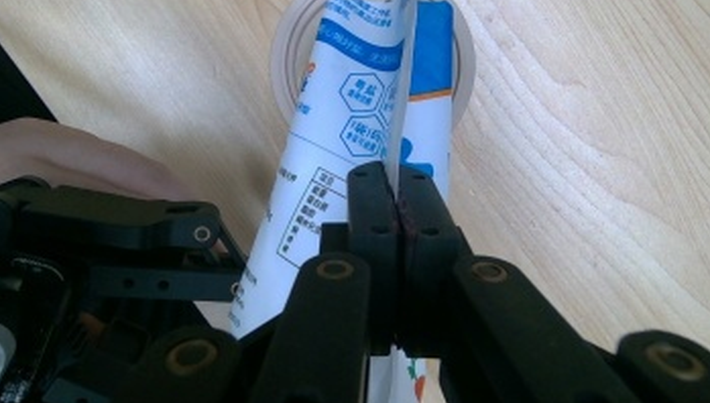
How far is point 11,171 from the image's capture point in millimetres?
161

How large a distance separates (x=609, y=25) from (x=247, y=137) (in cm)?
22.4

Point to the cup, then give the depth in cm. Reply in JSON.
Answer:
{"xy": [462, 53], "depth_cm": 16.9}

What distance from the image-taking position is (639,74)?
0.859 ft

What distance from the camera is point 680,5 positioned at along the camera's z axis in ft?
0.84

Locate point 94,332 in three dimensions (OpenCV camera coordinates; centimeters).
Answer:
(-7.9, 4.0, 13.4)

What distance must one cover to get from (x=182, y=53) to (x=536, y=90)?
0.21 metres

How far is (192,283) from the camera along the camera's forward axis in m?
0.14

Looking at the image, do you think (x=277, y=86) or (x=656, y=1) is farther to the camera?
(x=656, y=1)

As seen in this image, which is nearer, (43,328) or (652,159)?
(43,328)

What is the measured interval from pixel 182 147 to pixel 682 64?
0.30 metres

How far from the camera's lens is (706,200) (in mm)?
272

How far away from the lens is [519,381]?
0.05 meters

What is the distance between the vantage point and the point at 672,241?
0.28 meters

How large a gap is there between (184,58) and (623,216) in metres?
0.28

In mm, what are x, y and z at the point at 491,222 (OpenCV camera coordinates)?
(83, 13, 270)

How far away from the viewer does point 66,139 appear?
17.0 cm

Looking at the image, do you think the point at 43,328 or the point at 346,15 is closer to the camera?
the point at 43,328
